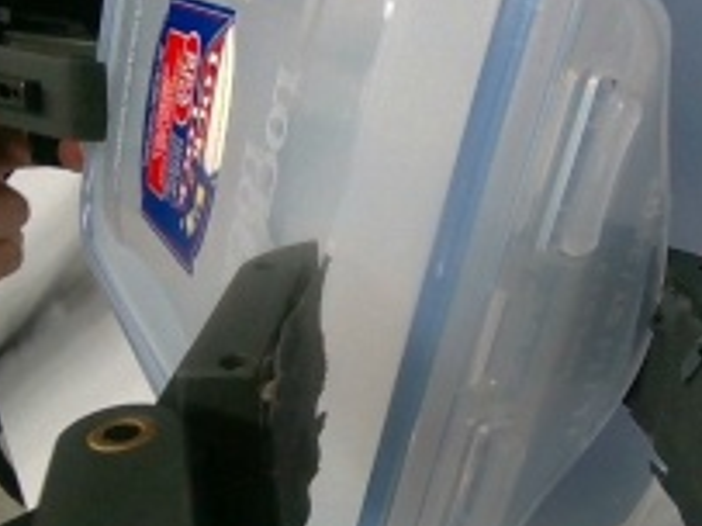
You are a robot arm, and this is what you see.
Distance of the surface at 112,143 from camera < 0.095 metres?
no
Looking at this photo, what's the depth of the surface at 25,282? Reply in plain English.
0.420 metres.
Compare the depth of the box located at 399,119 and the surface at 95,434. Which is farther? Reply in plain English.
The box located at 399,119 is the more distant one.
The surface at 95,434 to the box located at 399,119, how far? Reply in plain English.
Best guess: 0.050 metres.
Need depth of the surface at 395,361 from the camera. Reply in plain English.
I'd say 0.088 metres.
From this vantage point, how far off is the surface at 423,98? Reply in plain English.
That's 0.088 metres.
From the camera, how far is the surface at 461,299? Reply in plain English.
Roughly 0.083 metres from the viewpoint.
